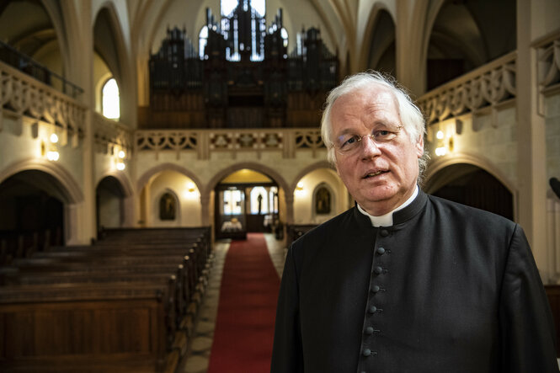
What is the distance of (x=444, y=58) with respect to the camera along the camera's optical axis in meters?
14.9

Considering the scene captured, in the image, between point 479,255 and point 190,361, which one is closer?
point 479,255

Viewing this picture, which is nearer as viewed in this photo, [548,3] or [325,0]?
[548,3]

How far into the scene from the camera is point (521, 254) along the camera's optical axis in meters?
1.14

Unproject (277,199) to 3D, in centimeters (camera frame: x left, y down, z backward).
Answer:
(11, 57, -1850)

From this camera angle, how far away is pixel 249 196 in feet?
63.7

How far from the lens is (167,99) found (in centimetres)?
1572

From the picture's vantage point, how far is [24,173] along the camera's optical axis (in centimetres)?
904

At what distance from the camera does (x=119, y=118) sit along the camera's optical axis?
51.9 ft

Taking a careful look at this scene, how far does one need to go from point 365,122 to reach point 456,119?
7489mm

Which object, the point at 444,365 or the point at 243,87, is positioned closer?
the point at 444,365

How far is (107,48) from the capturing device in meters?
14.1

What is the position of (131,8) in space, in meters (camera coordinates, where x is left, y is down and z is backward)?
(5.23, -6.28, -14.36)

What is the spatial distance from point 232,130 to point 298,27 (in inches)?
235

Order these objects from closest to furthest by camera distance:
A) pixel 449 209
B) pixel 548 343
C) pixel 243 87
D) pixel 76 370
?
pixel 548 343 < pixel 449 209 < pixel 76 370 < pixel 243 87

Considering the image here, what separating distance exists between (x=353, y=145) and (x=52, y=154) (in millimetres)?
8422

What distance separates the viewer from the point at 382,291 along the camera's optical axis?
1.26 meters

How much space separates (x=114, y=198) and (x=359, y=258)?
1465cm

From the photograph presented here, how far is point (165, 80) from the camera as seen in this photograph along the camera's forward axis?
1552 centimetres

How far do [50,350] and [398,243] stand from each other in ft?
16.2

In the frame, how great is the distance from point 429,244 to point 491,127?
6592mm

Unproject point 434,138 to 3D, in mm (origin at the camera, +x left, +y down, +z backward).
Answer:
(-3403, -1060, -8977)

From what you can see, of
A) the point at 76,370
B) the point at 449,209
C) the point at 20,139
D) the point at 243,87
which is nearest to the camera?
the point at 449,209
